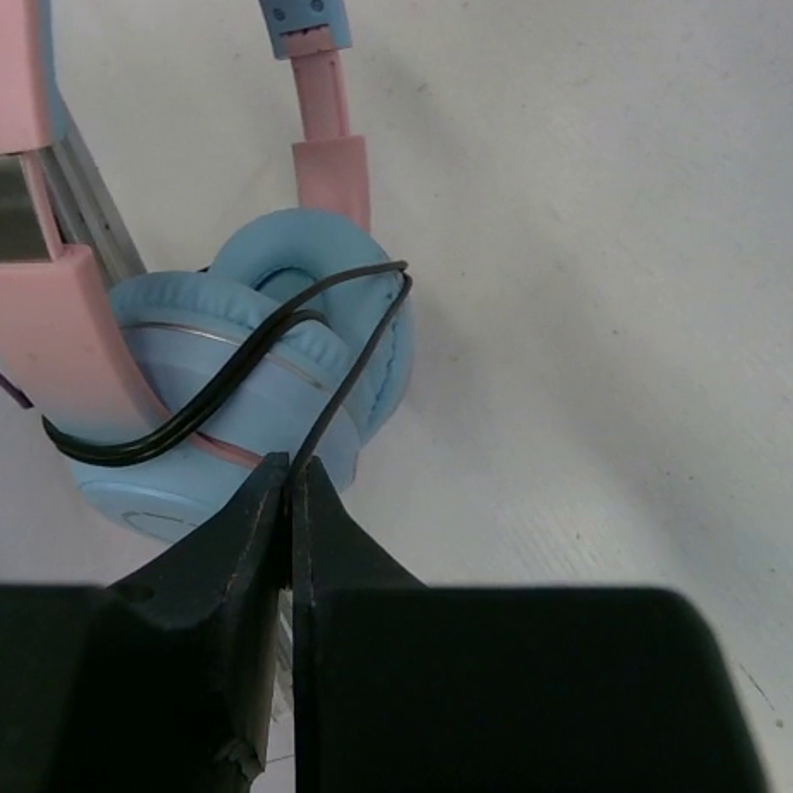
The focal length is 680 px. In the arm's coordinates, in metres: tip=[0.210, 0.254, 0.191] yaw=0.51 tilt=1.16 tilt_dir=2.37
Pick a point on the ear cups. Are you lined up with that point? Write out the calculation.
Ear cups: pixel (270, 398)
Where the gripper would land if lowered vertically: (527, 491)
Error right in the image ≈ -0.007 m
Error up in the image ≈ 0.016 m
Image right, in the arm's axes = (cos(yaw), sin(yaw)) = (cos(0.51), sin(0.51)) = (0.873, 0.488)
Image up, in the arm's axes = (-sin(yaw), cos(yaw)) = (-0.488, 0.873)
Move = error right * image right + error up * image up = -0.007 * (0.873, 0.488) + 0.016 * (-0.488, 0.873) = (-0.014, 0.011) m
Goal = tip + move = (0.210, 0.254) + (-0.014, 0.011) = (0.196, 0.265) m
Distance to move = sqrt((-0.014)^2 + 0.011^2) = 0.018 m
Lined up (within 0.02 m)? 0.018 < 0.02, so yes
